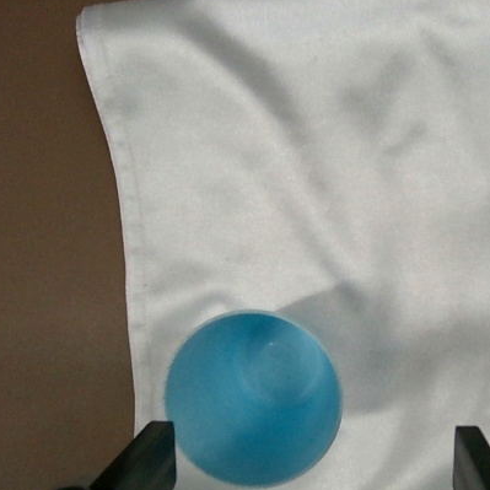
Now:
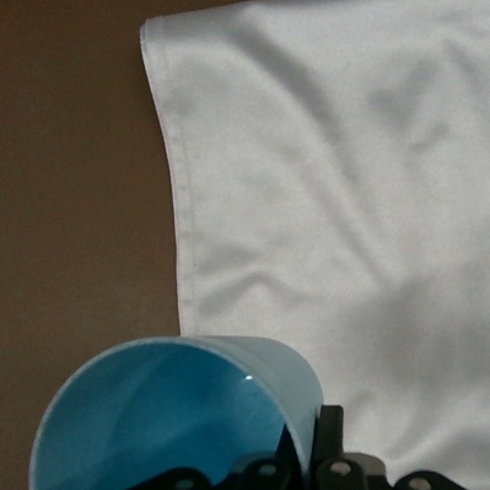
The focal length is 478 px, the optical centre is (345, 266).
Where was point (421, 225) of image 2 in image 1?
[398, 236]
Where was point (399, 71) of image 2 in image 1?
[371, 65]
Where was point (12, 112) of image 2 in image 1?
out of view
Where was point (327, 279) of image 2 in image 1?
[293, 298]
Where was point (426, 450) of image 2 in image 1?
[406, 485]
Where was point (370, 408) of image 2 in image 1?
[342, 440]
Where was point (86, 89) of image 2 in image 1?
[20, 87]
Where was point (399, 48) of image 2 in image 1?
[371, 39]
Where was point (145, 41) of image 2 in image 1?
[82, 32]
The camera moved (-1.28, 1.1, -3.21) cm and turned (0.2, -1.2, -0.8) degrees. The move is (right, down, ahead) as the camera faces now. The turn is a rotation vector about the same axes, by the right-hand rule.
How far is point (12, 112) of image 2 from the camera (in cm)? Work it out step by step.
In image 1: out of view, so can't triangulate
Depth by eye ≈ 32.9 cm
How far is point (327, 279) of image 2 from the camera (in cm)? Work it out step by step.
In image 1: (293, 298)
Lens distortion: small
Without the rotation = (293, 298) rotated by (-0.2, 1.2, 0.8) degrees = (303, 299)
Disparity in x = 303 − 327 = -24 px
Pixels from centre = 303 − 345 = -42 px
Depth = (focal length × move right − pixels from centre × move ahead) / disparity = (478 × (-1.28) − (-42) × (-3.21)) / (-24) = (-611.84 − 134.82) / (-24) = -746.66 / (-24) = 31.1 cm
